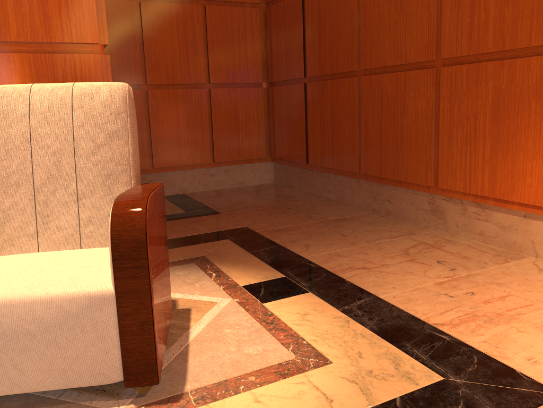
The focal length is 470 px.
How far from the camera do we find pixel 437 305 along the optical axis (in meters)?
1.97

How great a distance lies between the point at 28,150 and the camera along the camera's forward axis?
166cm

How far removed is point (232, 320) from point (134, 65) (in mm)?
3178

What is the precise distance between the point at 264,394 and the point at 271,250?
1.42m

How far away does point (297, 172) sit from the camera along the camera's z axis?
4.76 meters

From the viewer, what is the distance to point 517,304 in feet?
6.41

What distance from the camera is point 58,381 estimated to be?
1367 mm

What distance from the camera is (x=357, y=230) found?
3.18 m

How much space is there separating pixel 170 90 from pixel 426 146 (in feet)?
8.45

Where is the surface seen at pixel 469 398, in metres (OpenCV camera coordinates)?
(0.57, 0.61, 1.36)

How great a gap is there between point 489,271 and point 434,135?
1.01m

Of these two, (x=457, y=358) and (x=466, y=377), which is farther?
(x=457, y=358)

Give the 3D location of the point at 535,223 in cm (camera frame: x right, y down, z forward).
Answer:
(140, 21, 250)

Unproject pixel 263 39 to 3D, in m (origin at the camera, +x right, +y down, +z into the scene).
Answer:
(-0.09, -1.53, 4.94)

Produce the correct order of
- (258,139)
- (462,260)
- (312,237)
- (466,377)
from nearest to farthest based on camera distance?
(466,377)
(462,260)
(312,237)
(258,139)

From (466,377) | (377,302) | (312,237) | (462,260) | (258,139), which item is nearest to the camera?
(466,377)

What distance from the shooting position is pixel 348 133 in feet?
12.5

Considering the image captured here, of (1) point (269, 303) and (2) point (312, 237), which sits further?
(2) point (312, 237)

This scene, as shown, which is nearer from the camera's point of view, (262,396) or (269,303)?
(262,396)

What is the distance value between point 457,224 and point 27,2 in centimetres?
264

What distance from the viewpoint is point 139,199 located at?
141 cm

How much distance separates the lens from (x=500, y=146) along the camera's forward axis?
8.45ft

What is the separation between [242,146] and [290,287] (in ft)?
9.55
